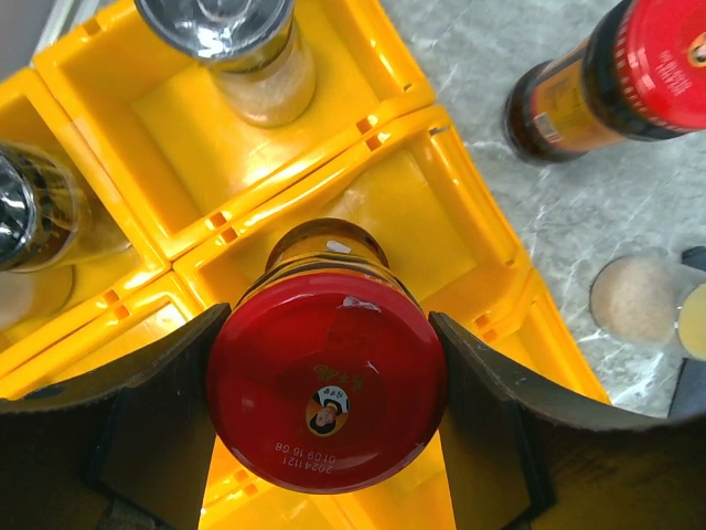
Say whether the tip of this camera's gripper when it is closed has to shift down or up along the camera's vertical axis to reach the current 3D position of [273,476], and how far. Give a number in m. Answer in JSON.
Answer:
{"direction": "down", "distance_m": 0.039}

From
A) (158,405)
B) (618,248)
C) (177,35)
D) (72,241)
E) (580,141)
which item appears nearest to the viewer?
(158,405)

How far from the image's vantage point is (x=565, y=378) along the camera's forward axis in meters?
0.28

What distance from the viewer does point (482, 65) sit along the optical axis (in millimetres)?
294

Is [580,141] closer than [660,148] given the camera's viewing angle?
Yes

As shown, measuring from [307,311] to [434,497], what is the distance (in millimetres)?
264

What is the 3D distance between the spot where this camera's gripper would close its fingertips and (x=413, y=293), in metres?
0.17

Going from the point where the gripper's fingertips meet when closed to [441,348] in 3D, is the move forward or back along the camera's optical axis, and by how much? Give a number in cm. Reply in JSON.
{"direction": "back", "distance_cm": 3.2}

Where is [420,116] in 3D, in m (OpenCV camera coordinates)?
(0.039, -0.085, 0.241)

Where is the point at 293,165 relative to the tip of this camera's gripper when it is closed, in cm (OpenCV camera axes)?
(-2.3, -7.0, 7.0)

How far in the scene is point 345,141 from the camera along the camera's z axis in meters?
0.22

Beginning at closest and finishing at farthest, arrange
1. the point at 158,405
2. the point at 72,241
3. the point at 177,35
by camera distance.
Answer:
1. the point at 158,405
2. the point at 177,35
3. the point at 72,241

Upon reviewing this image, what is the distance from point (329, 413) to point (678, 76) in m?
0.18

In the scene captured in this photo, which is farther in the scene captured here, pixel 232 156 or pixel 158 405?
pixel 232 156

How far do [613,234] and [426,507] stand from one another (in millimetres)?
238

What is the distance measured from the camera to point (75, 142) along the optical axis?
214 millimetres

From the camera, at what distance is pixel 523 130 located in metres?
0.27

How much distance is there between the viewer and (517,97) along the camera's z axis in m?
0.27

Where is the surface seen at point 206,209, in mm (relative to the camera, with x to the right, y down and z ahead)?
(-98, -40, 293)

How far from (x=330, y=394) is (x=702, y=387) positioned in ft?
1.09

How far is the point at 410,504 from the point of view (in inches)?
12.31

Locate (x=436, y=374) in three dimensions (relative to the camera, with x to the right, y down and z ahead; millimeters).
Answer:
(22, 28, 114)

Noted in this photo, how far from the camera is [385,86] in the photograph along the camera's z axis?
0.27 meters

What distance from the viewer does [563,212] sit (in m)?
0.31

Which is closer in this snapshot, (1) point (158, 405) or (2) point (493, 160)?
(1) point (158, 405)

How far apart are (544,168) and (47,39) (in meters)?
0.36
